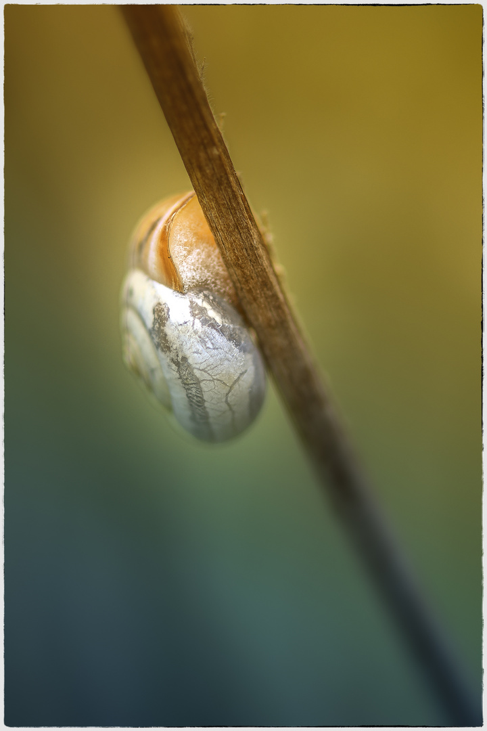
Prompt: Looking at this photo, what's the depth of the dry plant stem at 286,343? Reply in plain English.
Response: The camera's distance to the dry plant stem at 286,343 comes out to 34 mm.

Prompt: Need to know how long the snail shell at 189,325 is before moving on. Reply in plain English.
Response: Based on the photo, the length of the snail shell at 189,325 is estimated at 14 mm.

Prompt: Camera-to-snail shell at 189,325 range? Reply in plain English.
Response: The distance from the camera to the snail shell at 189,325 is 32 mm.

